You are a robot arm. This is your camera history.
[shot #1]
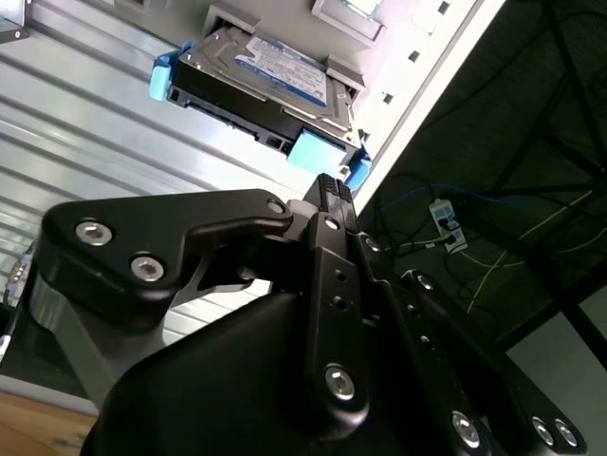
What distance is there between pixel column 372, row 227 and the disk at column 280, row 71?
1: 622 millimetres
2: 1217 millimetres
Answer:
2
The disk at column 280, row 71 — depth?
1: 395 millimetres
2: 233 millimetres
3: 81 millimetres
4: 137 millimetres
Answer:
2
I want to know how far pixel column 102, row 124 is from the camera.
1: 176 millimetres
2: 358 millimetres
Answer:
2
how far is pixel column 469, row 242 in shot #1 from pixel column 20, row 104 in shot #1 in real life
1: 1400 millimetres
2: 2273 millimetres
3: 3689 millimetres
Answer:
1
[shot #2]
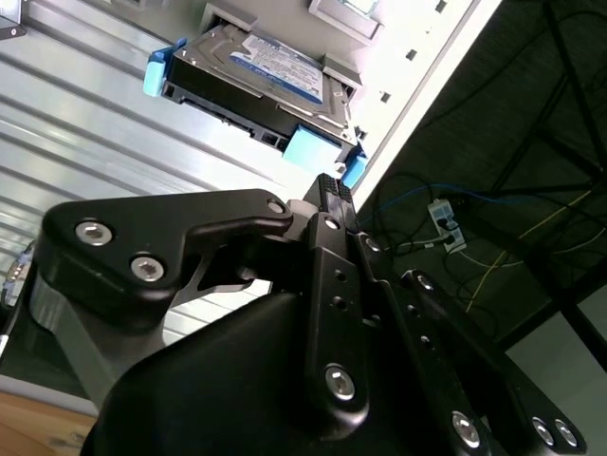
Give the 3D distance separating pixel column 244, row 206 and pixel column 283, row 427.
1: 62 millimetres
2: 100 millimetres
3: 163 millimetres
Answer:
1
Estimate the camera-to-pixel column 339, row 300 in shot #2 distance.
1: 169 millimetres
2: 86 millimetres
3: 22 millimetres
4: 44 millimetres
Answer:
2
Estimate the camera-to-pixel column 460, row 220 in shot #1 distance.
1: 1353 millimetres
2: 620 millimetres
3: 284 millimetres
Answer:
1
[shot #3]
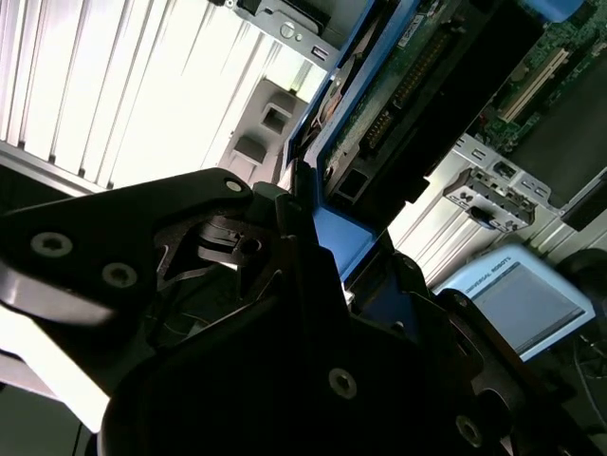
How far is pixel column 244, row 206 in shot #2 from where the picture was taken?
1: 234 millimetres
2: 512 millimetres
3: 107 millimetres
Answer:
3
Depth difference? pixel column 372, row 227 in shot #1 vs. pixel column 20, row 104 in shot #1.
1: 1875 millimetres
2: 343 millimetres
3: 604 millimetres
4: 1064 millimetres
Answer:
4
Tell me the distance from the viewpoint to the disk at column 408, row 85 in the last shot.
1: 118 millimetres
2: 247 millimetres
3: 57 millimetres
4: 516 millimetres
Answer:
1
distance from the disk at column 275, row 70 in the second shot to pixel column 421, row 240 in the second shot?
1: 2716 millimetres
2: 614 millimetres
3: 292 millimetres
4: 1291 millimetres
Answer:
4
